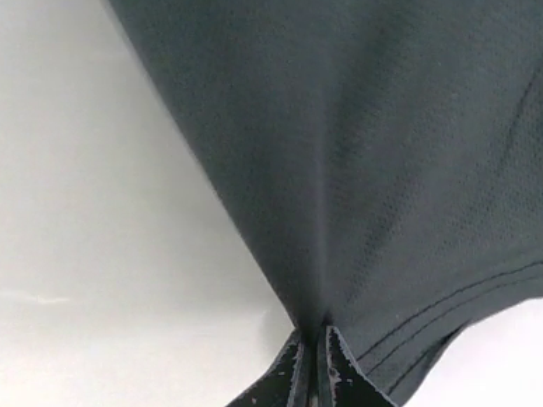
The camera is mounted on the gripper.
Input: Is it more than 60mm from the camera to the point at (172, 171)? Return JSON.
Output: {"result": true}
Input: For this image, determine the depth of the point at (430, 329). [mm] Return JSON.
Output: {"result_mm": 168}
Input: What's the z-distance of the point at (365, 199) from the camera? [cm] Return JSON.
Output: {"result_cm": 13.3}
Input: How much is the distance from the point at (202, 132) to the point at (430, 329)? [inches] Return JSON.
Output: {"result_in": 3.8}
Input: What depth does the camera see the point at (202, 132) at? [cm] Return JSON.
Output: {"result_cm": 12.1}
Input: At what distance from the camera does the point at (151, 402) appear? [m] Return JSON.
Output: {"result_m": 0.174}
